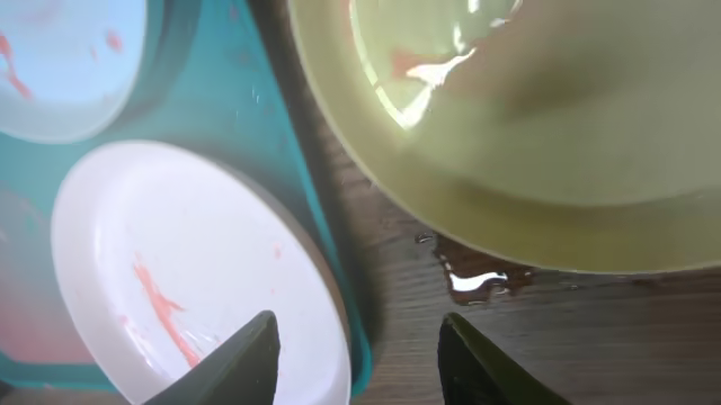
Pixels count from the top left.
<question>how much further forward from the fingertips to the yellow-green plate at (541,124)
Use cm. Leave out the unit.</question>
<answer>5.5</answer>
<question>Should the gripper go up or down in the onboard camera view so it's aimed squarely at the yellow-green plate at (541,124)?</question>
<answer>up</answer>
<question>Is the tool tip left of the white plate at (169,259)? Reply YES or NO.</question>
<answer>NO.</answer>
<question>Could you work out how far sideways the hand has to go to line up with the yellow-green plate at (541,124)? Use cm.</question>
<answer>right by 6.4</answer>
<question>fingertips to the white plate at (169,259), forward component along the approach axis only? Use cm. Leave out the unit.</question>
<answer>10.3</answer>
